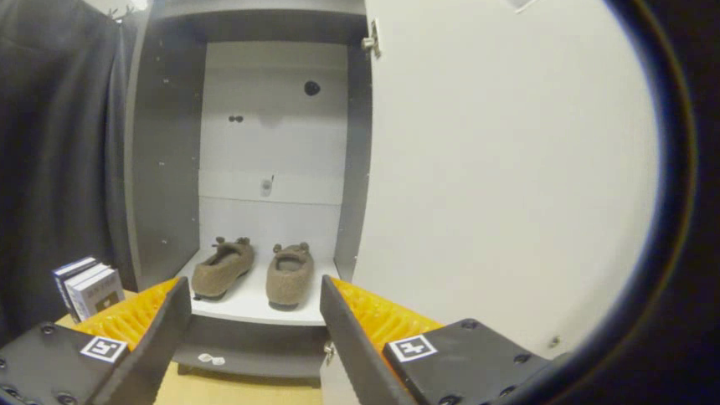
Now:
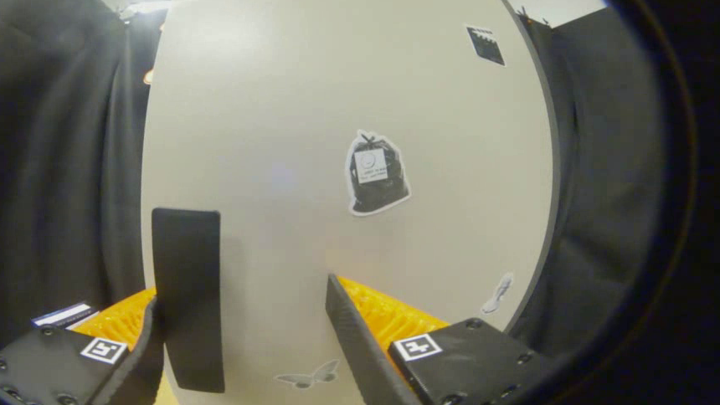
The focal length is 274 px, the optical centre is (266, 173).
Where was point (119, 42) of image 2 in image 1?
[114, 39]
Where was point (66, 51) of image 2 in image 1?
[69, 56]
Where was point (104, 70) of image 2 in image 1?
[103, 66]
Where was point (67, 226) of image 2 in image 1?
[77, 196]
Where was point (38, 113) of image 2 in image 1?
[50, 110]
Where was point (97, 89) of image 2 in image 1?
[98, 84]
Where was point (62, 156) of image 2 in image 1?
[72, 141]
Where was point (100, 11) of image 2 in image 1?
[94, 16]
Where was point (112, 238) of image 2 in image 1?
[113, 204]
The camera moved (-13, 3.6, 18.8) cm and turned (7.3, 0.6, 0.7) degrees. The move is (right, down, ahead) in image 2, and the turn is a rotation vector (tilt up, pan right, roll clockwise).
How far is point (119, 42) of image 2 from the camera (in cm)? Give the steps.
Same point in image 1: (114, 39)
Lens distortion: too large to triangulate
Estimated depth ≈ 80.9 cm
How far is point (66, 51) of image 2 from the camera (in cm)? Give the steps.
Same point in image 1: (69, 56)
Lens distortion: too large to triangulate
Estimated depth ≈ 59.1 cm
